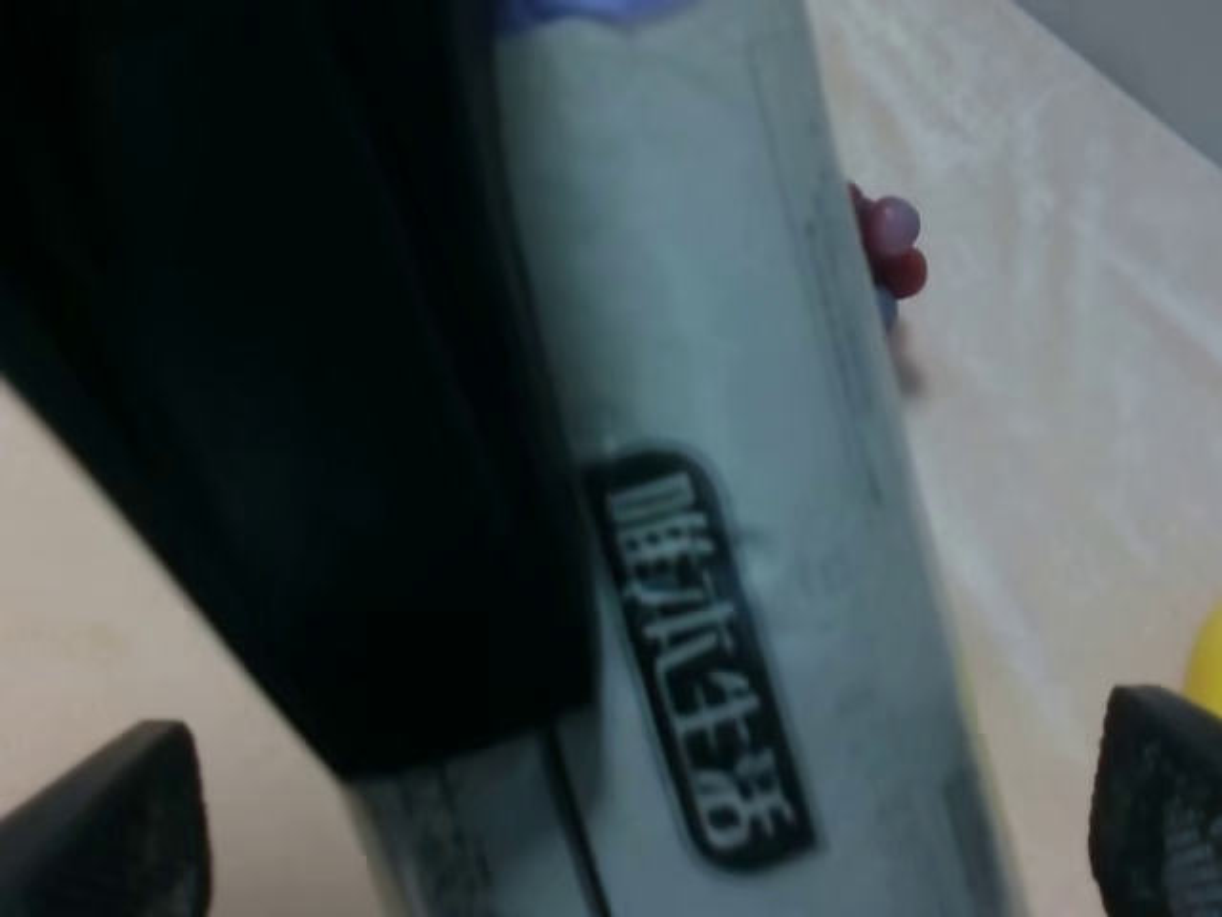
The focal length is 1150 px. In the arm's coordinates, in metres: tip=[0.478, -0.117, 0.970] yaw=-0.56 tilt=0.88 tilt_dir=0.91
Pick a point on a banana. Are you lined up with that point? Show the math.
Banana: pixel (1207, 669)
Spot straight below the gripper: below the image
Gap right in the image ≈ 0.201 m
Gap up in the image ≈ 0.077 m
Image right, in the arm's axes = (cos(yaw), sin(yaw)) = (cos(-0.56), sin(-0.56)) = (0.847, -0.531)
Image up, in the arm's axes = (-sin(yaw), cos(yaw)) = (0.531, 0.847)
Move = gap right * image right + gap up * image up = 0.201 * (0.847, -0.531) + 0.077 * (0.531, 0.847) = (0.211, -0.042) m
Target = tip + move = (0.478, -0.117) + (0.211, -0.042) = (0.689, -0.159) m
Length of the move = sqrt(0.211^2 + (-0.042)^2) = 0.215 m
Lined up (within 0.02 m)? 0.215 >= 0.02, so no
